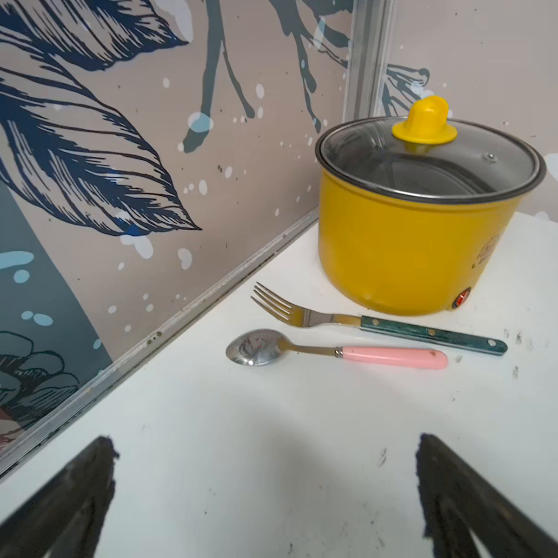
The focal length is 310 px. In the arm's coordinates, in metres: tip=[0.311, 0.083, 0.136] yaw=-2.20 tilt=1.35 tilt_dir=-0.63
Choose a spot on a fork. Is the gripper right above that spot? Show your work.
Fork: pixel (375, 321)
Spot straight below the gripper: (267, 556)
Error right in the picture ≈ 0.097 m
Error up in the picture ≈ 0.147 m
Picture right, in the arm's axes = (cos(yaw), sin(yaw)) = (cos(-2.20), sin(-2.20)) = (-0.589, -0.808)
Picture up, in the arm's axes = (-sin(yaw), cos(yaw)) = (0.808, -0.589)
Move = error right × picture right + error up × picture up = 0.097 × (-0.589, -0.808) + 0.147 × (0.808, -0.589) = (0.062, -0.165) m
Target = tip + move = (0.311, 0.083) + (0.062, -0.165) = (0.373, -0.082) m
Length of the move = √(0.062² + (-0.165)²) = 0.176 m
Lined up (within 0.02 m)? 0.176 ≥ 0.02, so no
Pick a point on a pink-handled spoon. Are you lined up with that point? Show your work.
Pink-handled spoon: pixel (341, 352)
Spot straight below the gripper: (267, 556)
Error right in the picture ≈ 0.063 m
Error up in the picture ≈ 0.121 m
Picture right, in the arm's axes = (cos(yaw), sin(yaw)) = (cos(-2.20), sin(-2.20)) = (-0.589, -0.808)
Picture up, in the arm's axes = (-sin(yaw), cos(yaw)) = (0.808, -0.589)
Move = error right × picture right + error up × picture up = 0.063 × (-0.589, -0.808) + 0.121 × (0.808, -0.589) = (0.061, -0.122) m
Target = tip + move = (0.311, 0.083) + (0.061, -0.122) = (0.372, -0.039) m
Length of the move = √(0.061² + (-0.122)²) = 0.136 m
Lined up (within 0.02 m)? 0.136 ≥ 0.02, so no
